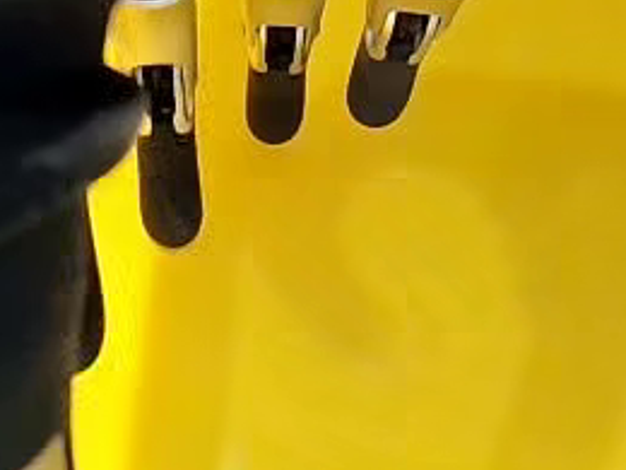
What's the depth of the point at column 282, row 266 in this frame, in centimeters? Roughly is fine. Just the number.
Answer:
20
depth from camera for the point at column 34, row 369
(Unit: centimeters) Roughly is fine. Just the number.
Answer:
7
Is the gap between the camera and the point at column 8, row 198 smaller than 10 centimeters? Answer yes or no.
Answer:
yes
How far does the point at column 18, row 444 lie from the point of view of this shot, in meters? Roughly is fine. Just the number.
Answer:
0.07
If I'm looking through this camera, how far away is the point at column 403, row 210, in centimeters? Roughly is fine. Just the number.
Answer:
22
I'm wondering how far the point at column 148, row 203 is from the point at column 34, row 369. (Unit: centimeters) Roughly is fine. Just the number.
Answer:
9
